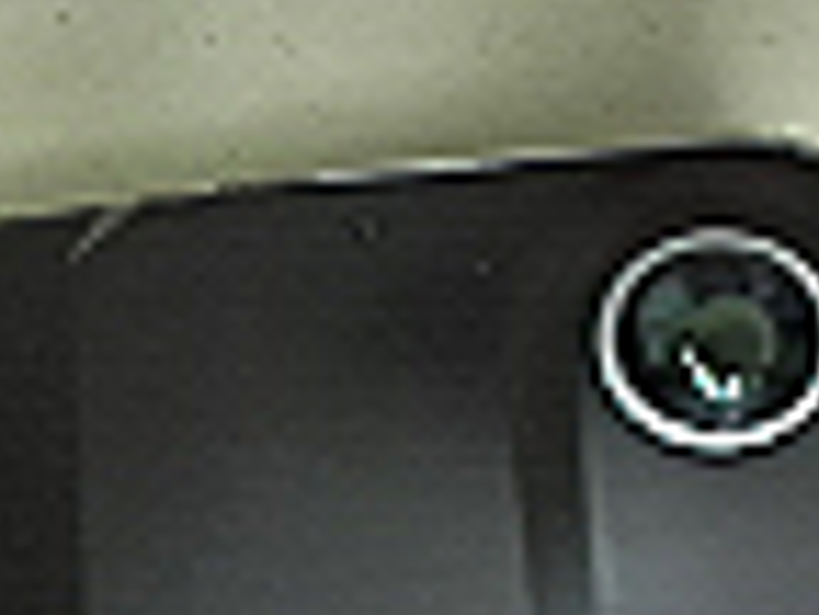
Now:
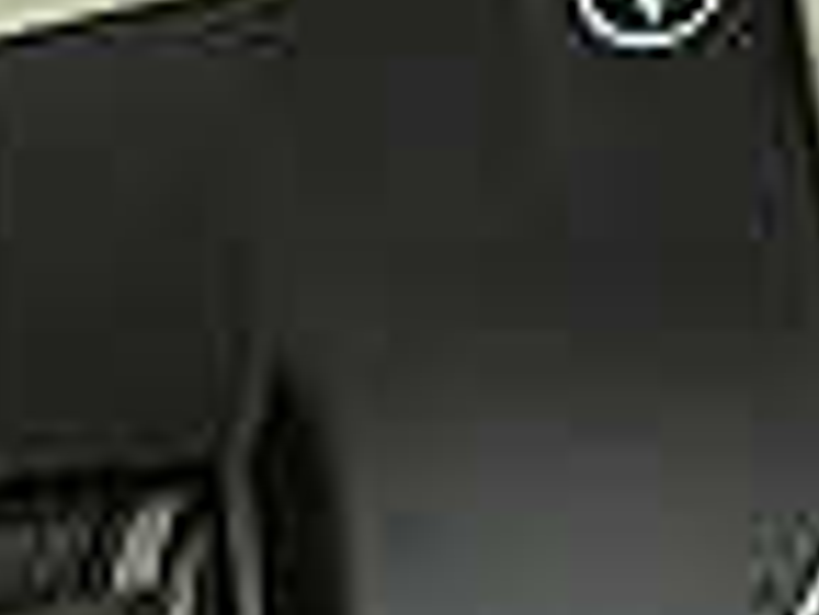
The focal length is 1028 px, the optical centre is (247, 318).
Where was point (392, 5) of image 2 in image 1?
[313, 331]
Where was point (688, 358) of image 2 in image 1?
out of view
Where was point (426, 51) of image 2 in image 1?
[364, 411]
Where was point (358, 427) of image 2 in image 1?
out of view
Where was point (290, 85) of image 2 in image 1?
[156, 444]
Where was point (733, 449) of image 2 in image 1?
out of view
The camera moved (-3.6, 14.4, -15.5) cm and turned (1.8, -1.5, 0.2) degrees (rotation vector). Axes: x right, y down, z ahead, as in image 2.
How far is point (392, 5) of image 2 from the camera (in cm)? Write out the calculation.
Match in image 1: (313, 331)
Lens distortion: small
With the camera's turn undone = (313, 331) rotated by (-1.8, 1.5, -0.2) degrees = (340, 363)
Disparity in y = 363 − 5 = 358 px
Pixels from centre = 363 − 318 = 45 px
Depth = (focal length × move down − pixels from centre × move ahead) ÷ disparity = (1028 × 14.4 − 45 × (-15.5)) ÷ 358 = (14803.2 − (-697.5)) ÷ 358 = 15500.7 ÷ 358 = 43.3 cm
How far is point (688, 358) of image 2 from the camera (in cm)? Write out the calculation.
Match in image 1: out of view, so can't triangulate
Depth ≈ 38.6 cm
